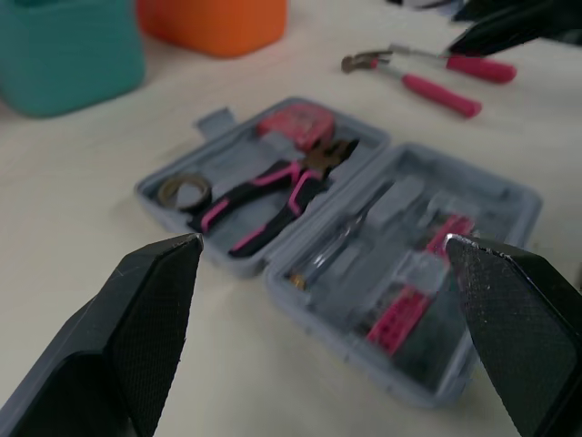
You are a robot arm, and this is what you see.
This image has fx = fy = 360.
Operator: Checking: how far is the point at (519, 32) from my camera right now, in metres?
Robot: 0.257 m from the camera.
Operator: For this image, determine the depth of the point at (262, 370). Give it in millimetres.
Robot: 192 mm, roughly.
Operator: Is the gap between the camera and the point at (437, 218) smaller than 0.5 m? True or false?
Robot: true
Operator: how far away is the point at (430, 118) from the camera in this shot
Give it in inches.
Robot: 15.3 in, roughly.
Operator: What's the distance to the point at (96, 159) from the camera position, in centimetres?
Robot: The depth is 31.9 cm.
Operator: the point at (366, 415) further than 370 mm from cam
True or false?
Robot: false
